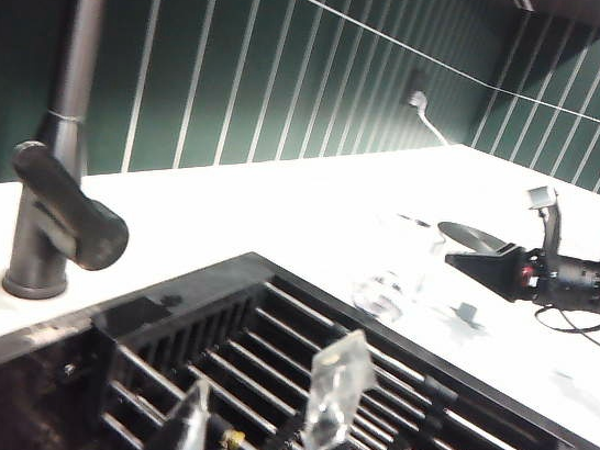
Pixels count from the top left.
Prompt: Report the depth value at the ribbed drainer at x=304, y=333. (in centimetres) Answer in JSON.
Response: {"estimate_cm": 51.8}

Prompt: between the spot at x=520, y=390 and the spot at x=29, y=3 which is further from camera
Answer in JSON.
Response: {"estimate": "spot at x=520, y=390"}

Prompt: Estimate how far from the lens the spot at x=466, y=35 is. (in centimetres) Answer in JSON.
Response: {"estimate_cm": 136.5}

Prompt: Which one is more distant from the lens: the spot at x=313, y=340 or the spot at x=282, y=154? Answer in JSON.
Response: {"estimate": "spot at x=282, y=154"}

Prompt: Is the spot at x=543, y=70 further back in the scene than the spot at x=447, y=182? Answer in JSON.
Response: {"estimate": true}

